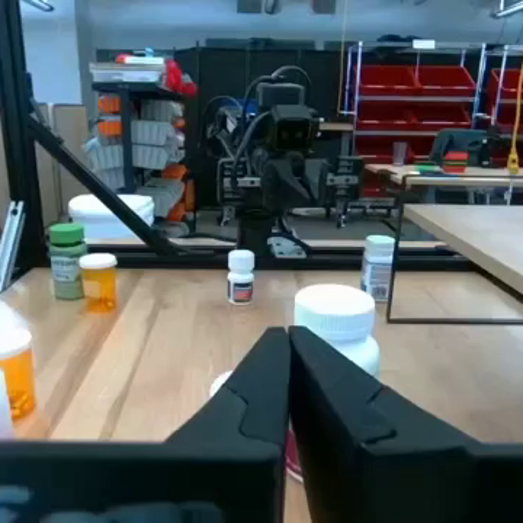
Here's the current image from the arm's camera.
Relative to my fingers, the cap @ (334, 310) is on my right.
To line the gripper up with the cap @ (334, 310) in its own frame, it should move 5 cm to the right and 7 cm down.
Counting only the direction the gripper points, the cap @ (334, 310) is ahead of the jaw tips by 16 cm.
